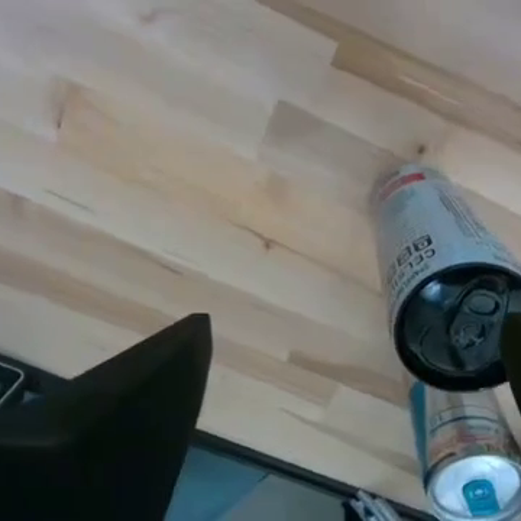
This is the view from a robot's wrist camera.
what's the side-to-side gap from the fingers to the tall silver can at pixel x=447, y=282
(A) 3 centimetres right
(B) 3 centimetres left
(A)
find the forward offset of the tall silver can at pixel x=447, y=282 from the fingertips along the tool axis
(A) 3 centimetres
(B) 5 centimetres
(B)
